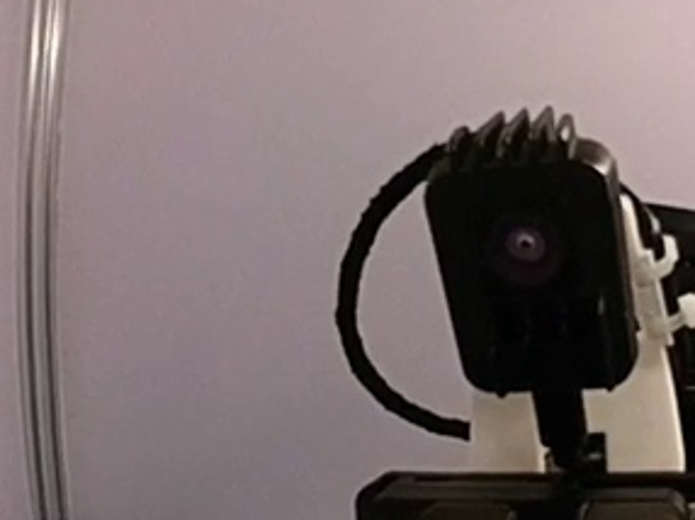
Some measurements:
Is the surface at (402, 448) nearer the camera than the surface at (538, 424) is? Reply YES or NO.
NO
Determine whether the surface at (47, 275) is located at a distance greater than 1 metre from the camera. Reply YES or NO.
NO
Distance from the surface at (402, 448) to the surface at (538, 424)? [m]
0.572 metres
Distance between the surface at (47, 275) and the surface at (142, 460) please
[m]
0.214 metres
